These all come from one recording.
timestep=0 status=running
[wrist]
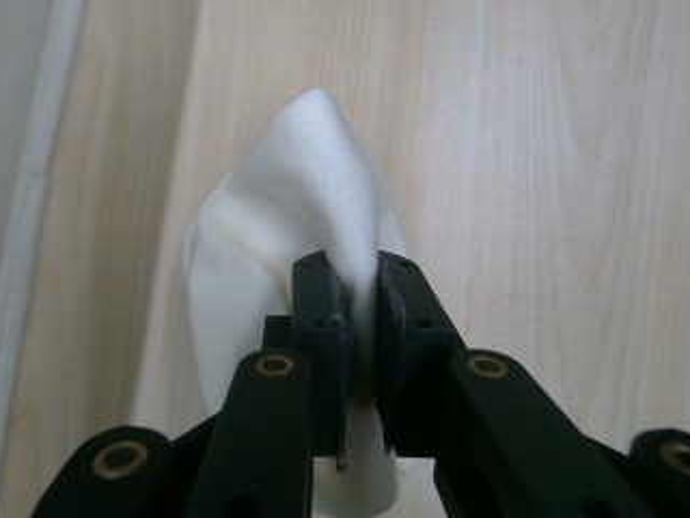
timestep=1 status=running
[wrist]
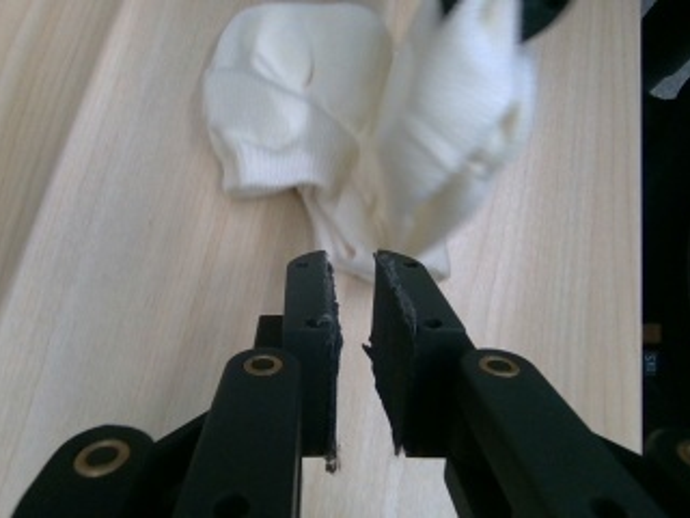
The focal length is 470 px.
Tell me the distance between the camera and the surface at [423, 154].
97 mm
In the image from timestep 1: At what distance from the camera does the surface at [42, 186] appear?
138 mm
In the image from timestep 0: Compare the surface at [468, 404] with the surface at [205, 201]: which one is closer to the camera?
the surface at [468, 404]
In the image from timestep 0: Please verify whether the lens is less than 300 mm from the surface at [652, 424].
yep
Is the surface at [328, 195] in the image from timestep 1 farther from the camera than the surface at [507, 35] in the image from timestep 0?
nope
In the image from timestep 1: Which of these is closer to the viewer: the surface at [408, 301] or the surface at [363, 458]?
the surface at [408, 301]
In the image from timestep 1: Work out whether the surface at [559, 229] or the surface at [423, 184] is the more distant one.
the surface at [559, 229]
